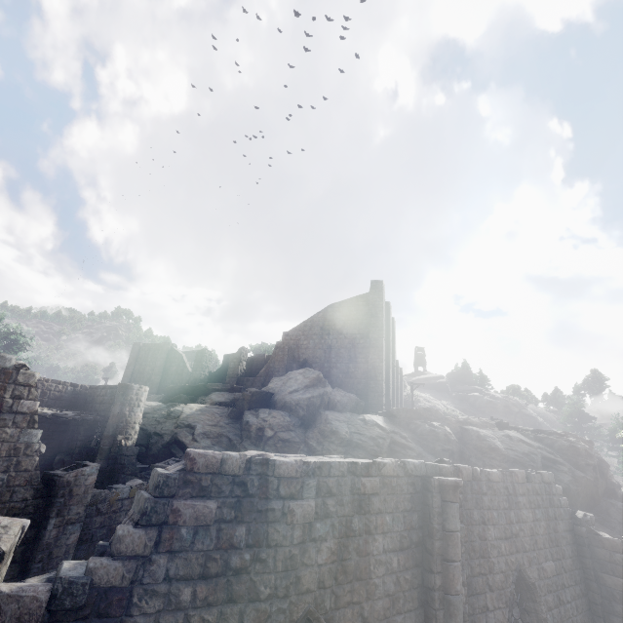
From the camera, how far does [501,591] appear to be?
9.41 metres

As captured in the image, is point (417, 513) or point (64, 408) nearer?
point (417, 513)

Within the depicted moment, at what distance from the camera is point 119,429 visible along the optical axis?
60.9 ft

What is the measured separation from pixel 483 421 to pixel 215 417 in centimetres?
2039

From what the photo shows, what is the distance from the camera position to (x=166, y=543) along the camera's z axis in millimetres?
5263

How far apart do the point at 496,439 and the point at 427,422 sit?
4.86 m

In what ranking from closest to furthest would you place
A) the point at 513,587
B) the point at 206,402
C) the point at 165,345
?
the point at 513,587, the point at 206,402, the point at 165,345

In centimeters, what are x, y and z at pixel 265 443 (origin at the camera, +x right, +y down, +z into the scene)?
(-279, 810, 1891)

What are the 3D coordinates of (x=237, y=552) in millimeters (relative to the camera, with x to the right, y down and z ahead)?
(-1380, 4516, 5781)

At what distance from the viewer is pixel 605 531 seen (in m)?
20.5

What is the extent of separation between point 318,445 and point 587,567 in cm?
1268

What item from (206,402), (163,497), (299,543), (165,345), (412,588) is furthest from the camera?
(165,345)

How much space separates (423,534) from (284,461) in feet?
15.9

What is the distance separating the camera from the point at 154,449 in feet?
67.3

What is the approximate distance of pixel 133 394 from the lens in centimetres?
1954

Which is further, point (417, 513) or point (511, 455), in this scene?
point (511, 455)

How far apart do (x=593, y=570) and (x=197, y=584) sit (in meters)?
15.7

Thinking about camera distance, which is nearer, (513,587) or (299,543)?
(299,543)

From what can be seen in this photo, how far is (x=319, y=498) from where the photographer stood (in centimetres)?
693

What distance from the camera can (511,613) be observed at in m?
9.36

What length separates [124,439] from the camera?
18682mm

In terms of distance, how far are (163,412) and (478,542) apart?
2205 cm

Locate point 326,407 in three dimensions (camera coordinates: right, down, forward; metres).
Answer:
(1.04, 6.92, 22.17)
